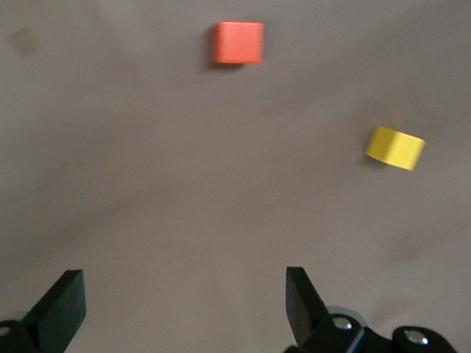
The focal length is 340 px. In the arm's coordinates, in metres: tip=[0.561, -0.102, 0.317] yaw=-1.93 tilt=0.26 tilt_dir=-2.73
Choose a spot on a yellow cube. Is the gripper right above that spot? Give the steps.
Yellow cube: at (395, 148)
Spot straight below the gripper: (157, 129)
Offset right in the picture ≈ 0.342 m
Offset up in the picture ≈ -0.039 m
Picture right, in the arm's axes = (cos(yaw), sin(yaw)) = (cos(-1.93), sin(-1.93)) = (-0.352, -0.936)
Picture up, in the arm's axes = (-sin(yaw), cos(yaw)) = (0.936, -0.352)
Move = offset right × picture right + offset up × picture up = 0.342 × (-0.352, -0.936) + (-0.039) × (0.936, -0.352) = (-0.157, -0.306) m
Target = tip + move = (0.561, -0.102) + (-0.157, -0.306) = (0.404, -0.408) m
Distance to move = √((-0.157)² + (-0.306)²) = 0.344 m
Lined up (within 0.02 m)? 0.344 ≥ 0.02, so no
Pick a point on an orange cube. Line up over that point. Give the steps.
Orange cube: at (239, 41)
Spot straight below the gripper: (157, 129)
Offset right in the picture ≈ 0.104 m
Offset up in the picture ≈ 0.113 m
Picture right, in the arm's axes = (cos(yaw), sin(yaw)) = (cos(-1.93), sin(-1.93)) = (-0.352, -0.936)
Picture up, in the arm's axes = (-sin(yaw), cos(yaw)) = (0.936, -0.352)
Move = offset right × picture right + offset up × picture up = 0.104 × (-0.352, -0.936) + 0.113 × (0.936, -0.352) = (0.069, -0.137) m
Target = tip + move = (0.561, -0.102) + (0.069, -0.137) = (0.630, -0.239) m
Distance to move = √(0.069² + (-0.137)²) = 0.153 m
Lined up before the move (within 0.02 m)? 0.153 ≥ 0.02, so no
